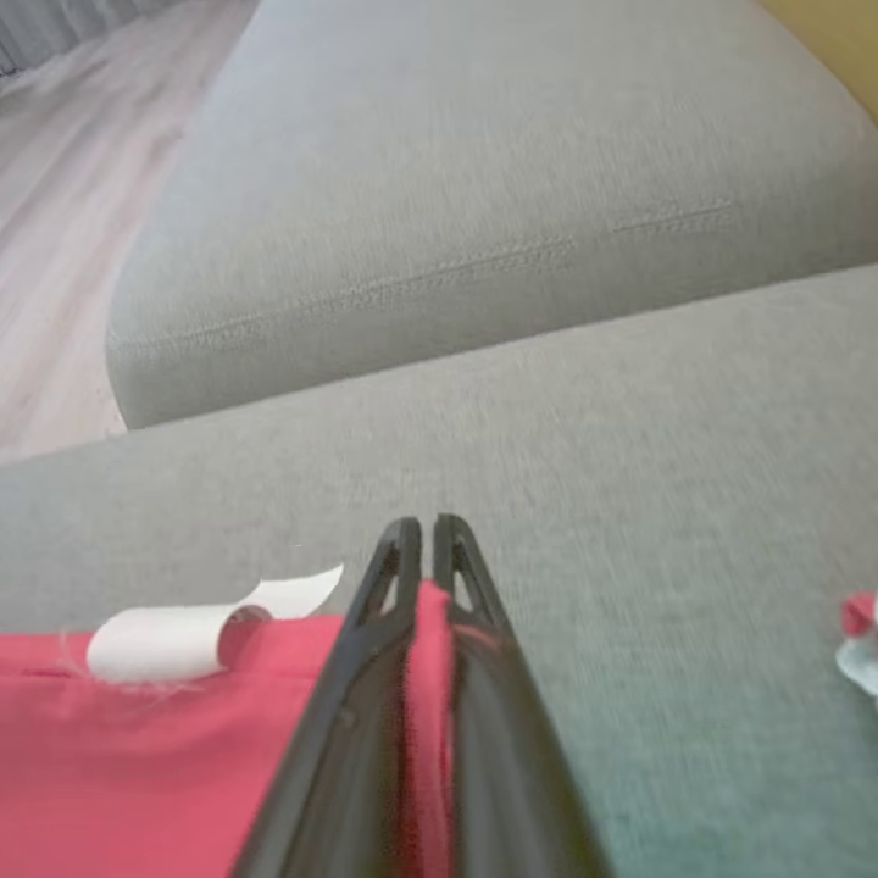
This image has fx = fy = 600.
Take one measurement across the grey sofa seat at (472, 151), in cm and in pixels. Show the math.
Actual size ~ 49.4 cm
Endpoints: (144, 226), (828, 72)
Size in the image = sqrt((828 - 144)**2 + (226 - 72)**2) = 701 px
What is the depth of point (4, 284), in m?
1.381
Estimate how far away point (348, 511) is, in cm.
21.8
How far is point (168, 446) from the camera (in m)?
0.288
